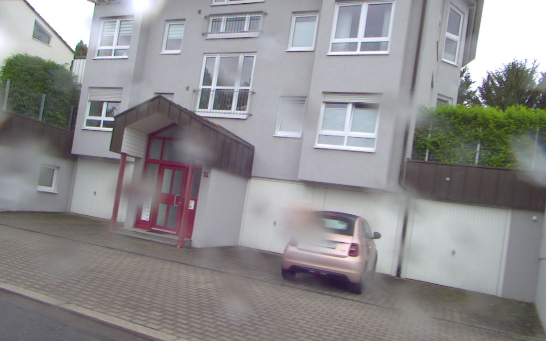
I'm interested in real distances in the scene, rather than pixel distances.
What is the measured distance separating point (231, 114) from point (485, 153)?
8.08 metres

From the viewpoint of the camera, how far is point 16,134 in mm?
14161

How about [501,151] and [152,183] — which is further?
[152,183]

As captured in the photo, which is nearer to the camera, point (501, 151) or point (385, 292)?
point (385, 292)

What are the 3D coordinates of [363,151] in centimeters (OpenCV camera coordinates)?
(263, -51, 1194)

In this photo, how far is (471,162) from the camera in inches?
464

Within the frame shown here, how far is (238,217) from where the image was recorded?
13.6 metres

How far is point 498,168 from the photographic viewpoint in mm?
10892

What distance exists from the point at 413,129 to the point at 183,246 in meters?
7.33

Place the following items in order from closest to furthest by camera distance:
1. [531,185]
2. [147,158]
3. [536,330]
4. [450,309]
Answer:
[536,330], [450,309], [531,185], [147,158]

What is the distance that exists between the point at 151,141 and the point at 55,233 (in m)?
3.90

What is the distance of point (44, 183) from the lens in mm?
17156

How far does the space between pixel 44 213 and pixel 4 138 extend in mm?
3086

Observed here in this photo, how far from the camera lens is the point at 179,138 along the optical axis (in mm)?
13570

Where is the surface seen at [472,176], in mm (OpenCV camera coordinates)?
(5388, 180, 11100)

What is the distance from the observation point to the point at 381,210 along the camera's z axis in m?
12.1

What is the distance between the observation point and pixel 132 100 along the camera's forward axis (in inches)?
624

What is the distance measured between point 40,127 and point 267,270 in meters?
11.4

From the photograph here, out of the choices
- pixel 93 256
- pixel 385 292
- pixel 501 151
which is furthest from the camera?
pixel 501 151

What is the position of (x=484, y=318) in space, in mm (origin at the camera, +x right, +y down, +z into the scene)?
(3876, 2603, 7316)

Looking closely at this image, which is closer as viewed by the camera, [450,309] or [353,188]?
[450,309]

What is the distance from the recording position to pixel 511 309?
8.70 m

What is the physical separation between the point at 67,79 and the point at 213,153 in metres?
9.38
